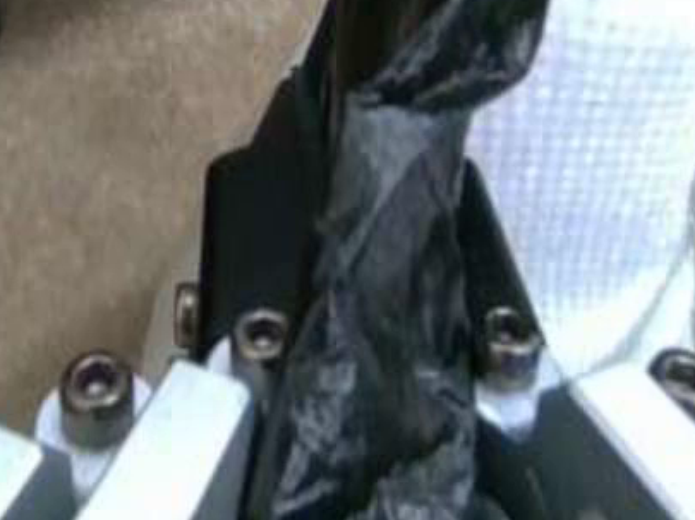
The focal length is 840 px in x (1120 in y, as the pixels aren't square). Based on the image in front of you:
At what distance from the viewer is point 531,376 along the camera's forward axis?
3.93 inches

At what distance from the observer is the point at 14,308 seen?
39.3 centimetres

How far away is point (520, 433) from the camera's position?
0.098 metres

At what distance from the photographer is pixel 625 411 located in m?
0.088

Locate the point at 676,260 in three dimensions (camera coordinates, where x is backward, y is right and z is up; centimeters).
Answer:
(-19.4, 7.1, 0.1)

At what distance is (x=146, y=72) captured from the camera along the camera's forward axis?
1.500 ft

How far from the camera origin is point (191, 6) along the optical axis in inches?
18.93

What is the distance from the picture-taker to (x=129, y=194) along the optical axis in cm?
43.4

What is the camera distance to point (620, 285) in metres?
0.188

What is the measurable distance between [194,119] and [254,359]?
38.0cm

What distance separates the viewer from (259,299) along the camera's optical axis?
0.104 meters

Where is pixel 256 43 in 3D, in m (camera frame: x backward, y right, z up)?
(-0.494, -0.056, 0.098)

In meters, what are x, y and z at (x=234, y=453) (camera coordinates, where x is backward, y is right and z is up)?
(-0.086, -0.012, -0.014)
